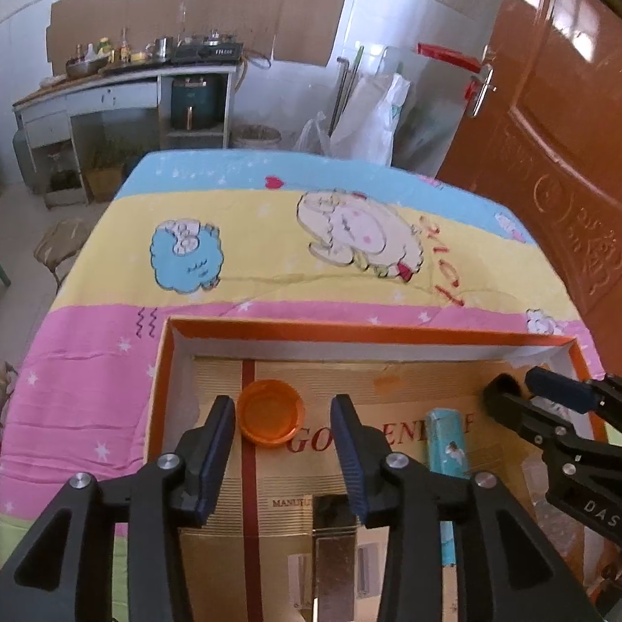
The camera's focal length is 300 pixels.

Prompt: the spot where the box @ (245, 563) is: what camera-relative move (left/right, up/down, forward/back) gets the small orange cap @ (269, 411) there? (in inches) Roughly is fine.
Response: Left 0 inches; down 2 inches; back 1 inch.

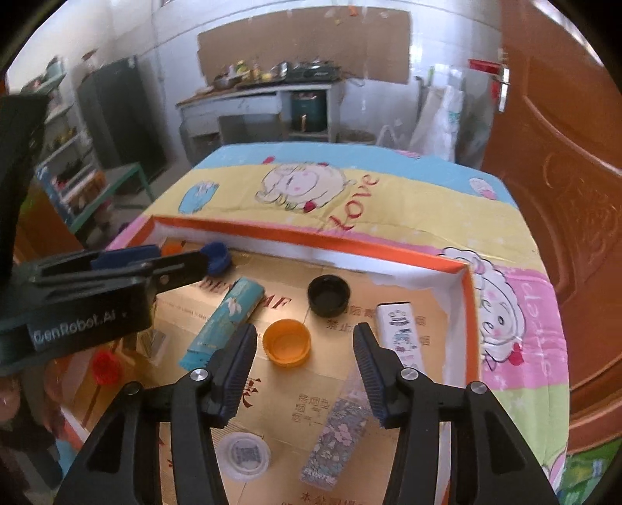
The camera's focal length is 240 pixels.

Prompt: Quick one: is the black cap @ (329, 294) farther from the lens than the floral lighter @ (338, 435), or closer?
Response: Farther.

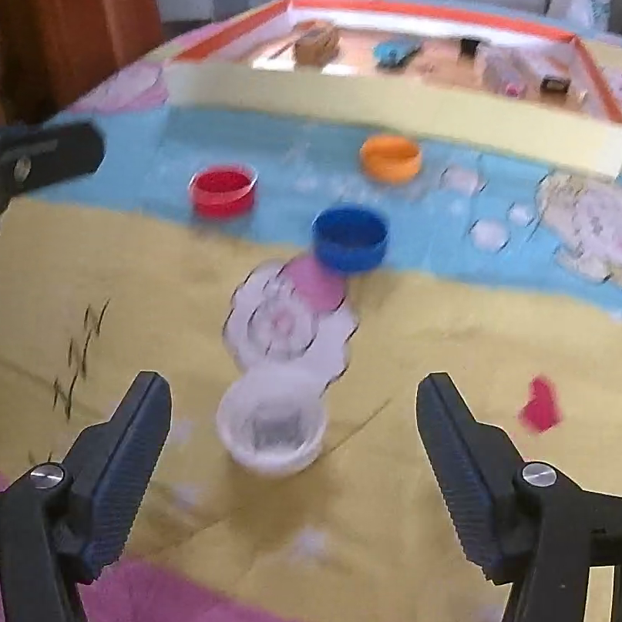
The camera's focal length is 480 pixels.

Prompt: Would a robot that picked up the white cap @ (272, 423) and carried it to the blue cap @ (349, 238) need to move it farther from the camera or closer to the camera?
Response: Farther.

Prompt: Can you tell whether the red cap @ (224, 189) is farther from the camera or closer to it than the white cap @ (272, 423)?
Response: Farther.

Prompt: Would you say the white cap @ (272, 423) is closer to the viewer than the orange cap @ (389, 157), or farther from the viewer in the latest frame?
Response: Closer.

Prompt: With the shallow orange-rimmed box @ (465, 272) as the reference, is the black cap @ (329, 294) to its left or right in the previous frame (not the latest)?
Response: Left.

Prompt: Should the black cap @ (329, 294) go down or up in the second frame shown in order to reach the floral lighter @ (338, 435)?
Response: Down.

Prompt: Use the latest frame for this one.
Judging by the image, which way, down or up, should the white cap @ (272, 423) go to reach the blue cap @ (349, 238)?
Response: Up.

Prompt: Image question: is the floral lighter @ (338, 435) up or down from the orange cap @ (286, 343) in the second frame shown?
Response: Down.

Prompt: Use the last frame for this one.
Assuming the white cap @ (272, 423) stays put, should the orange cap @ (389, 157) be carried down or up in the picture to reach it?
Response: Down.

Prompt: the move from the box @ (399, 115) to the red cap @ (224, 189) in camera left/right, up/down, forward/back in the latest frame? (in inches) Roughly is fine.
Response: Left 4 inches; down 2 inches; back 2 inches.

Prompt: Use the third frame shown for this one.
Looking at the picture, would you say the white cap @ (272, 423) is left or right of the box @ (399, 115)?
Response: Left.

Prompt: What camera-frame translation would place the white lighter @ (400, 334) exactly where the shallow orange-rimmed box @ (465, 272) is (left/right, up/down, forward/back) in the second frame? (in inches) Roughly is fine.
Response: Right 2 inches; up 2 inches; forward 0 inches.

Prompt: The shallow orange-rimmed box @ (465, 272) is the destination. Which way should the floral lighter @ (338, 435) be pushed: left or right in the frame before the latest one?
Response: Right.

